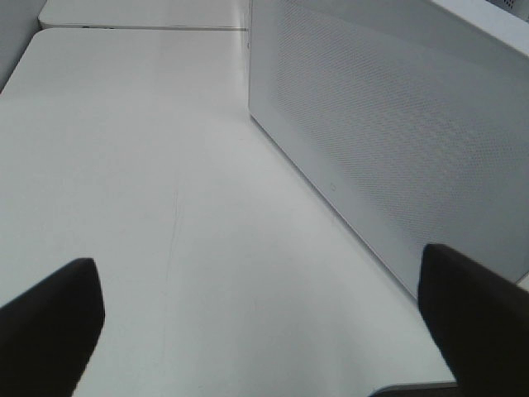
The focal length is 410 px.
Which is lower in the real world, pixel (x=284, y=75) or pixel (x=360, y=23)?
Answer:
pixel (x=284, y=75)
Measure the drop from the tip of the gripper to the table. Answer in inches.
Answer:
10.1 inches
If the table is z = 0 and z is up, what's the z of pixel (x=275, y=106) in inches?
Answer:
2.4 inches
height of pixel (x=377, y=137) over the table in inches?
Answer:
5.2 inches
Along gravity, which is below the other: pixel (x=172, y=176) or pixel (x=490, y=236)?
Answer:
pixel (x=172, y=176)
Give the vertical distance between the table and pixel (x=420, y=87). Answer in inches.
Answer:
7.7 inches
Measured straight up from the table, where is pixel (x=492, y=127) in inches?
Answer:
8.0 inches
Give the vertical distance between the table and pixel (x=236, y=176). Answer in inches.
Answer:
0.0 inches
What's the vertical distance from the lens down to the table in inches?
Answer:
14.5 inches
